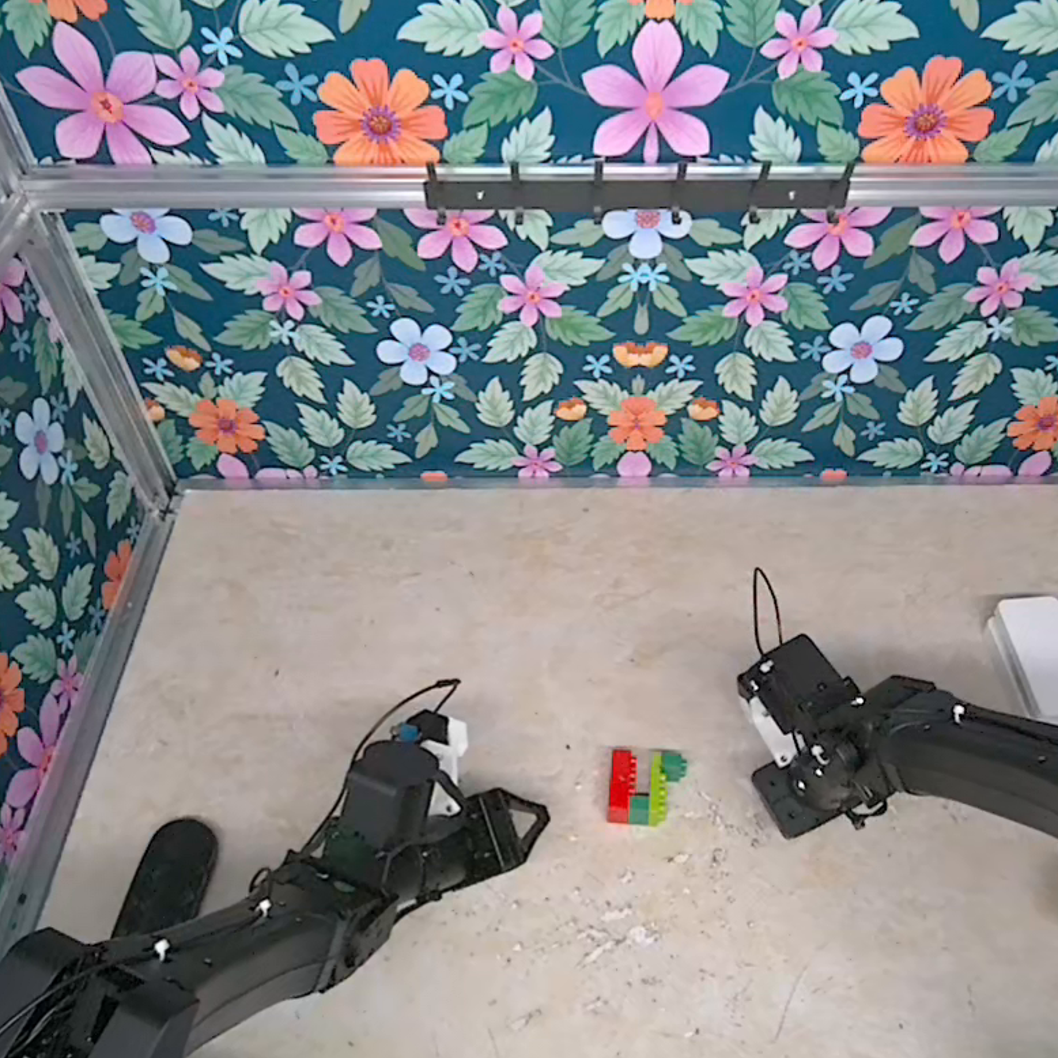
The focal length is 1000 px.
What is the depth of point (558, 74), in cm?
87.9
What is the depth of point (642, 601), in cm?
111.9
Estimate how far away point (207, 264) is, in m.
1.027
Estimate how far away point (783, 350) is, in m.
1.118
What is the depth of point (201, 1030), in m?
0.516
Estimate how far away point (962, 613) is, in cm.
110.1
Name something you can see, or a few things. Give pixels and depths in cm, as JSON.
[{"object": "black hook rail", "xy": [439, 195], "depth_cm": 93.1}]
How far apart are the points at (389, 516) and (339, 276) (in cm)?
29.5
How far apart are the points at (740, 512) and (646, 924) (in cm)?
51.8
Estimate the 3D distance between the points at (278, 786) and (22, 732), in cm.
27.0
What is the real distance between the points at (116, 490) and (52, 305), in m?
0.241
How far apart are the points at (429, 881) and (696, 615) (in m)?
0.457
